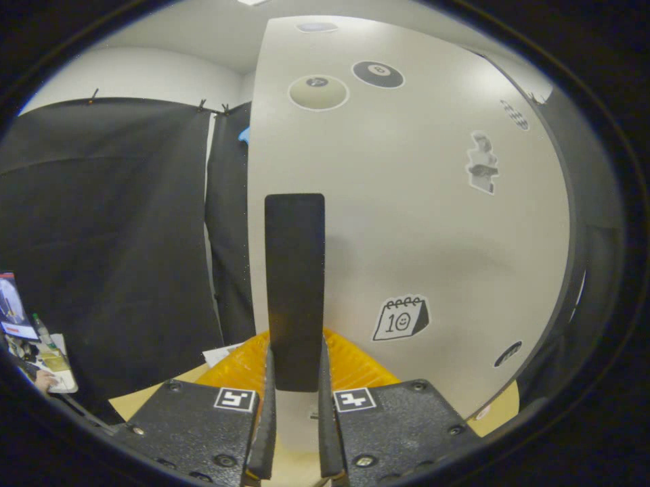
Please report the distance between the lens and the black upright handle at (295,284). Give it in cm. 11.8
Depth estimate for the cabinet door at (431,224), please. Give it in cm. 15.4
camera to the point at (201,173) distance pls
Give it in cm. 93.4
